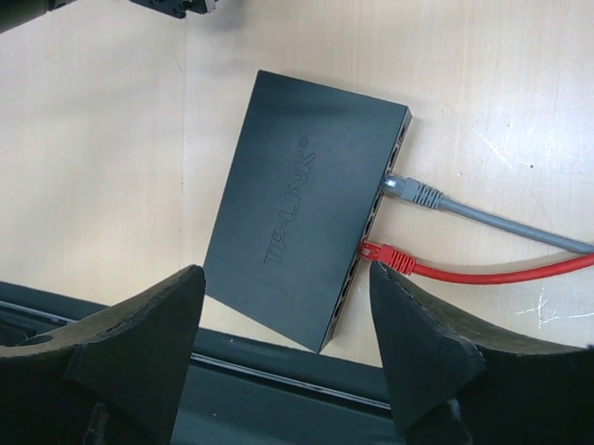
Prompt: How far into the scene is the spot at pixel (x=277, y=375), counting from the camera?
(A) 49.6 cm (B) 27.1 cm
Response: B

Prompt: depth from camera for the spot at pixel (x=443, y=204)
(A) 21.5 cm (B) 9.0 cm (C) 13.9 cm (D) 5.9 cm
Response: A

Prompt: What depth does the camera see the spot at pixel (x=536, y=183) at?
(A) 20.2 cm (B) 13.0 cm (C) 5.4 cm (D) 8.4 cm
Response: A

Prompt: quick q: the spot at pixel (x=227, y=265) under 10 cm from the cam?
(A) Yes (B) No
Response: B

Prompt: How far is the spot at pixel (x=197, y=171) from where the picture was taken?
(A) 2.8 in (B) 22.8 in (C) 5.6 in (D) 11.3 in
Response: D

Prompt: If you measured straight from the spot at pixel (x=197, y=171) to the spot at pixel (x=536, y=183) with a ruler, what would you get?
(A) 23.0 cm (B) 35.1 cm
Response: A

